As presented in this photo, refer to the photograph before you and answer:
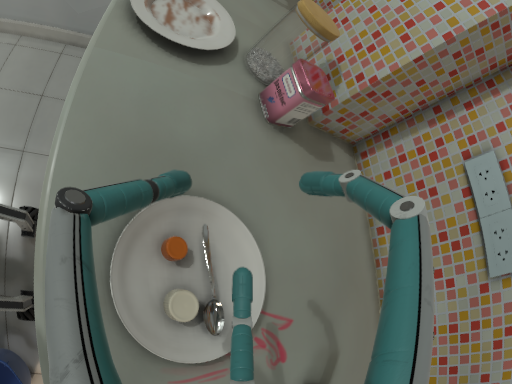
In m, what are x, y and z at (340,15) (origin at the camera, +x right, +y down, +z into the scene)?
(0.204, -0.427, 0.516)

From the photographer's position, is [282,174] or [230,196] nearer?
[230,196]

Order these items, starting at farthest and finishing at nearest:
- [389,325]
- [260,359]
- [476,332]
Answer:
[476,332]
[260,359]
[389,325]

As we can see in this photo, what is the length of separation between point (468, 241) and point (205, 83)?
0.585 meters

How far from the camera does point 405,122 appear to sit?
1.809 ft

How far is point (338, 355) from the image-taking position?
40.9cm

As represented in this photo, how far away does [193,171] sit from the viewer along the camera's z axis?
0.350 meters

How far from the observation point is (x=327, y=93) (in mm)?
426

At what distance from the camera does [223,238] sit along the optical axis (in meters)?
0.336

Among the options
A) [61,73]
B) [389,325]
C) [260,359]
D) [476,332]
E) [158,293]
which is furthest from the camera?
[61,73]

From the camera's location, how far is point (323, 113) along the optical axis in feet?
1.758

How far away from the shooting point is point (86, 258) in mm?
62

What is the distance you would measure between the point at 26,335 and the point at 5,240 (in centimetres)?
37.5

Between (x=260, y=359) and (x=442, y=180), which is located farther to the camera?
(x=442, y=180)

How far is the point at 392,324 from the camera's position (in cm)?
5.0

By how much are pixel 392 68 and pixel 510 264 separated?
1.425ft

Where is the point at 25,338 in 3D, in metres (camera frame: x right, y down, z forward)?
(-0.873, 0.555, 0.613)

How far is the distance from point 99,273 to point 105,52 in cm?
30.8

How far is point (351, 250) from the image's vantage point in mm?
525

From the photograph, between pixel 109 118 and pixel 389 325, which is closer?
pixel 389 325

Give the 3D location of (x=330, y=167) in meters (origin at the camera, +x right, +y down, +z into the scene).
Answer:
(0.166, -0.054, 0.569)

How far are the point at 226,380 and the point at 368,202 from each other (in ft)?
0.997

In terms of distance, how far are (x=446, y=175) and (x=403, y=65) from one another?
24.9 cm
